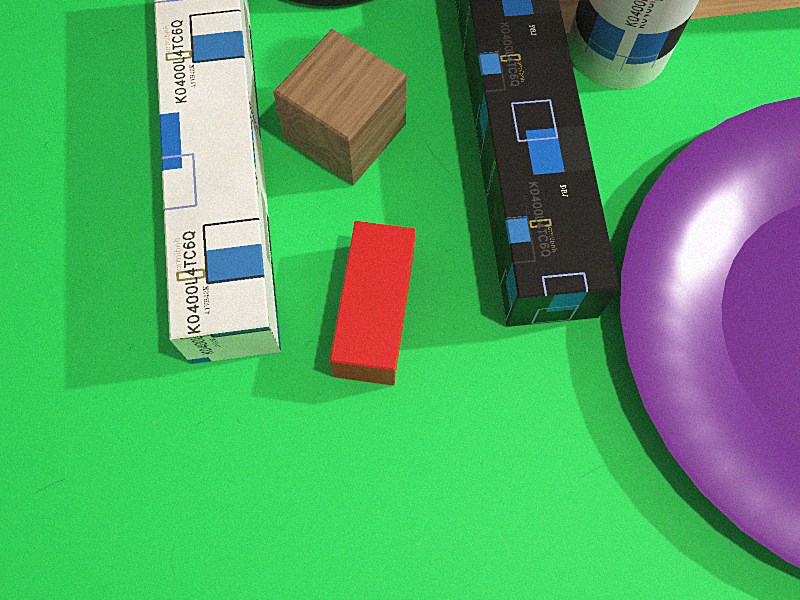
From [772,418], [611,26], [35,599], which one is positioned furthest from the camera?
[611,26]

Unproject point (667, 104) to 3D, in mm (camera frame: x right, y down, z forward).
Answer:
(136, -100, 410)

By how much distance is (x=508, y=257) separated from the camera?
0.345 m

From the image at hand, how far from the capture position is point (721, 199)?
0.379m

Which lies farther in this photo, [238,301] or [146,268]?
[146,268]

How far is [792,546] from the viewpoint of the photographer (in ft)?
1.051

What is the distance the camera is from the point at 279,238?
0.384 m

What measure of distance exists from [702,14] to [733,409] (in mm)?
216

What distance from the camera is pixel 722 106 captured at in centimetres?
41.0

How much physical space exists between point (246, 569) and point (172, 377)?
3.55 inches

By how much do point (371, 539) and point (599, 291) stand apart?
14.1 cm

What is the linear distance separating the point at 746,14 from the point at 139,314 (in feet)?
1.145

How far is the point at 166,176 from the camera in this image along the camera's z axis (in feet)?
1.152

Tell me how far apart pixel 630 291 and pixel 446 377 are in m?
0.090

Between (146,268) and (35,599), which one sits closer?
(35,599)

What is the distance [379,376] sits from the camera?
1.137ft

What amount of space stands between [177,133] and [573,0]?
8.79 inches

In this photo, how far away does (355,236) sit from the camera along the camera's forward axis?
1.160 ft

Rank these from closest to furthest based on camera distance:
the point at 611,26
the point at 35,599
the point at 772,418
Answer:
1. the point at 35,599
2. the point at 772,418
3. the point at 611,26

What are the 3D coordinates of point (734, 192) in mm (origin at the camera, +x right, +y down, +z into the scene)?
(159, -51, 381)

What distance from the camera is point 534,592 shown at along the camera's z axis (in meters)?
0.330

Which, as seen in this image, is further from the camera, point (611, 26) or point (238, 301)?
point (611, 26)

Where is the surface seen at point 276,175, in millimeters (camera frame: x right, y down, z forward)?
(-61, -61, 395)
